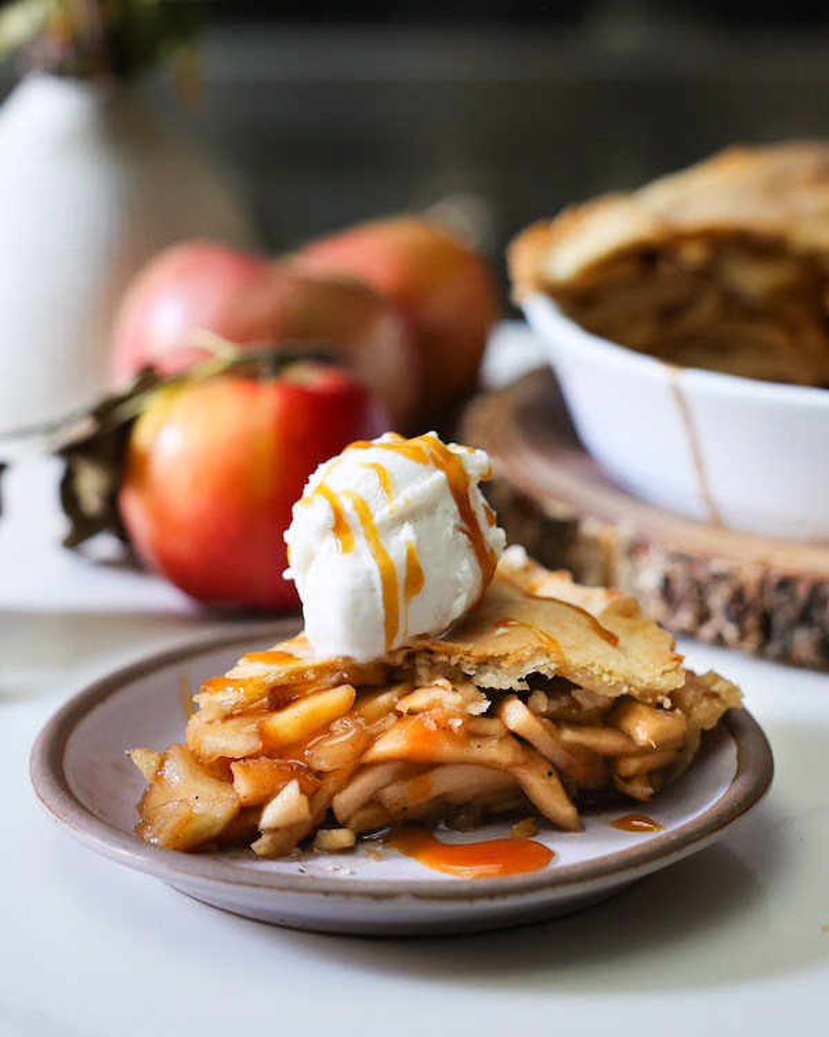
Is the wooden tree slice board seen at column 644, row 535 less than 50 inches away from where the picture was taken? yes
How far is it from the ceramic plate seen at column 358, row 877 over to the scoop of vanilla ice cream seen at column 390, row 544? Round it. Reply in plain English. roughly 3 inches
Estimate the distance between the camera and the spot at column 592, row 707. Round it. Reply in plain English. Depth: 19 inches.
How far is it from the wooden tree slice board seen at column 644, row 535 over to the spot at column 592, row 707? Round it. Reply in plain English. My estimate is 6 inches.
